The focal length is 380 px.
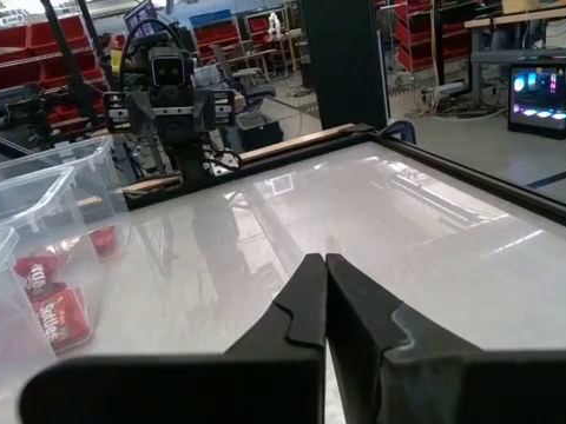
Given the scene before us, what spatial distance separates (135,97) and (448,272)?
45.1 cm

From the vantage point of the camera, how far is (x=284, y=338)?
2.42 inches

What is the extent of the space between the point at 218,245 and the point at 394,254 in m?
0.22

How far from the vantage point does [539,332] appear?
10.53 inches

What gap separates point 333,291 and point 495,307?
267mm

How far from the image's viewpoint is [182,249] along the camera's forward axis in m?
0.51

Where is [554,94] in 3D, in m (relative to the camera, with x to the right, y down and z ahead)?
(2.053, -0.886, 2.814)

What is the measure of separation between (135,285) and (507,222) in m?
0.42

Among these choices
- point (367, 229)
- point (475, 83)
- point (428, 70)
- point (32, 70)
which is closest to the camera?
point (367, 229)

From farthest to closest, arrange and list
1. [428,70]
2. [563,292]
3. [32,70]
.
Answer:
[428,70] → [32,70] → [563,292]

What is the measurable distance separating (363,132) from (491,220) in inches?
16.28

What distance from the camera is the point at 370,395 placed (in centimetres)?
6.6

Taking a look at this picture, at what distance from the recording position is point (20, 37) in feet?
8.75

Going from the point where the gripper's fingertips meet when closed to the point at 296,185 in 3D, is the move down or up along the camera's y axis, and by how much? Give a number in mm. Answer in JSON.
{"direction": "up", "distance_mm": 62}

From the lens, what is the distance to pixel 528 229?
0.38 m

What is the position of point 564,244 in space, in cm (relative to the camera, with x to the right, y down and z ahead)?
(26.0, 3.0, 34.4)

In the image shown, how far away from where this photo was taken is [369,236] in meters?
0.43

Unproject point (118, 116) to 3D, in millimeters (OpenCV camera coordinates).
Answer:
(-230, -135, 538)

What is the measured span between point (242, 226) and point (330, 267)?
0.44 meters

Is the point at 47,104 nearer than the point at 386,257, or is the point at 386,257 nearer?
the point at 386,257

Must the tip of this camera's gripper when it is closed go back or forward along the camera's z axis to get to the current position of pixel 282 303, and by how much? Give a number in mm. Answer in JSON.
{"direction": "back", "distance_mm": 34}

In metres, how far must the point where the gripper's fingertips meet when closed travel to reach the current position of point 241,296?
0.29

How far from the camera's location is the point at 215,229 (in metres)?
0.54

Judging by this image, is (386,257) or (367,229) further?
(367,229)

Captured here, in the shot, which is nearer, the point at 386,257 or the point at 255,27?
the point at 386,257

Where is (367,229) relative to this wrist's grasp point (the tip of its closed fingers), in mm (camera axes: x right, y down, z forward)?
(87, 2, 339)

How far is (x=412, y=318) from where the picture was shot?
69 millimetres
